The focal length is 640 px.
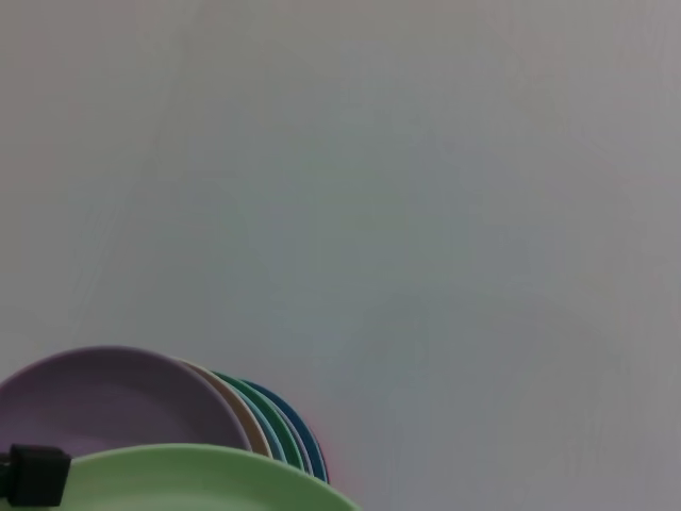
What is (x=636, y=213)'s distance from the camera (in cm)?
55.1

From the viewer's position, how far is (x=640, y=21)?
1.940 ft

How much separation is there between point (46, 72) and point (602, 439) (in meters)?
0.67

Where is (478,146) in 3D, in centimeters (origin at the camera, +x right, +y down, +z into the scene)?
(12.0, -10.2, 59.3)

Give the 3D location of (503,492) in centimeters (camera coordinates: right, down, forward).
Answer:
(12.3, 18.6, 51.4)

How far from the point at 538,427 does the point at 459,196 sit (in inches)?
8.22

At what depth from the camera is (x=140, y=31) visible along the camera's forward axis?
70.4 cm

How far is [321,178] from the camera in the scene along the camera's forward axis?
61.6 cm

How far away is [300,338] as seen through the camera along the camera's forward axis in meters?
0.57

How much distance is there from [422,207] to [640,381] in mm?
230

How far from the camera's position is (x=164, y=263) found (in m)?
0.62

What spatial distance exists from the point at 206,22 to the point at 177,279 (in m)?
0.28

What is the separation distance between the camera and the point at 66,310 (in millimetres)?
632

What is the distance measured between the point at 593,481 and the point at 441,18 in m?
0.44

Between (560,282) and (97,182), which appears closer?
(560,282)

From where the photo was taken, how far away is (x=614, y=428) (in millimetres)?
512

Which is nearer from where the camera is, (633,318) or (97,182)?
(633,318)

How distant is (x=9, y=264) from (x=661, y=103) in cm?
63.8

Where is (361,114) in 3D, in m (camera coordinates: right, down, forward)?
(0.013, -0.139, 0.626)

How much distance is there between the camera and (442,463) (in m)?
0.53

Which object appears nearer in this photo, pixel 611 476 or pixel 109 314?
pixel 611 476
